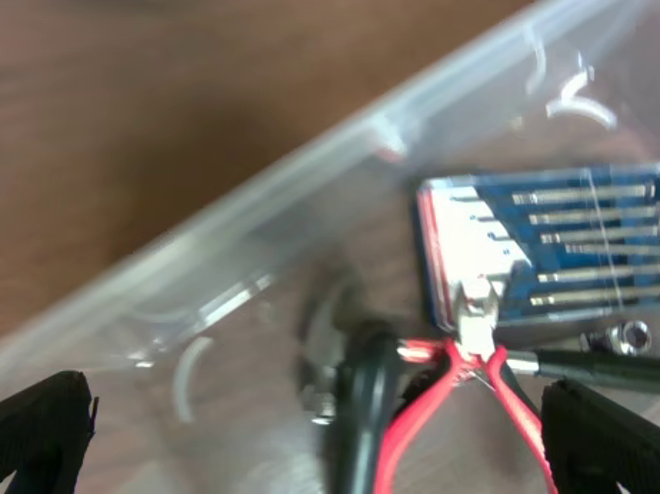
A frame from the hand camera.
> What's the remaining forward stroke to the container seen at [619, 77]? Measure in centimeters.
About 21.5 centimetres
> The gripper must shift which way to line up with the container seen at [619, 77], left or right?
Right
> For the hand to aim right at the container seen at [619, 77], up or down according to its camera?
Up
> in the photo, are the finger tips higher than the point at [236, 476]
Yes
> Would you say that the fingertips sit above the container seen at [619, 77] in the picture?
No
